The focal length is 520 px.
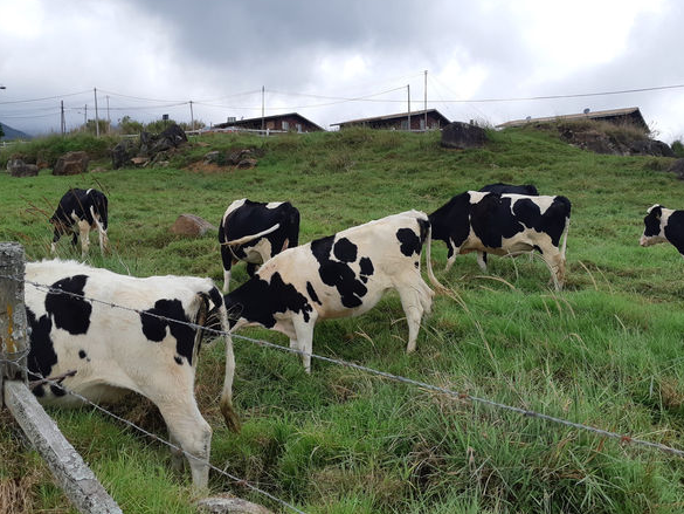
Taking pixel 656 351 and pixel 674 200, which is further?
pixel 674 200

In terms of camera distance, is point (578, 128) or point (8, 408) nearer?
point (8, 408)

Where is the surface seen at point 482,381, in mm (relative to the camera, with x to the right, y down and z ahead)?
(1075, 949, 4002)

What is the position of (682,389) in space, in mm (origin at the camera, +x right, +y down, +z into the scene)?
(2512, 975, 3851)

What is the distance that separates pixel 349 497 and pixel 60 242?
883 cm

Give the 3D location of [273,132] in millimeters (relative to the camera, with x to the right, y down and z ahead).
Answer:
(-4822, -8672, 36467)

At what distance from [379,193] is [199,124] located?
26.7m

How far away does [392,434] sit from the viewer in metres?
3.25

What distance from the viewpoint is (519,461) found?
281 centimetres

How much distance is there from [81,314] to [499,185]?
9667 millimetres

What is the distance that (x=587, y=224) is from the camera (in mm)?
12522

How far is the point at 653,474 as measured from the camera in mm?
2716

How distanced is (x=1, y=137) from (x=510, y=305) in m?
56.2

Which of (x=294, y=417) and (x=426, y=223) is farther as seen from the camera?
(x=426, y=223)

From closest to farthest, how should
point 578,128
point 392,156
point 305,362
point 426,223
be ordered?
point 305,362
point 426,223
point 392,156
point 578,128

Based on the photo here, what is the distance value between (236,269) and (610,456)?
6867mm

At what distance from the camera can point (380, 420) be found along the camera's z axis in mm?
3482

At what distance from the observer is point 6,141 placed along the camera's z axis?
4367cm

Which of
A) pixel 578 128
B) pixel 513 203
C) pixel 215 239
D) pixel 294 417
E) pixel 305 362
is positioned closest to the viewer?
pixel 294 417

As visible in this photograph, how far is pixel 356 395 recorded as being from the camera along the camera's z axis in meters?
3.95

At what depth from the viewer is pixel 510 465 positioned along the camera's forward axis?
9.28 feet

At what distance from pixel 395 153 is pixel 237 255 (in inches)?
674

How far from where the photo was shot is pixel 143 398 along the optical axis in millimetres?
3775
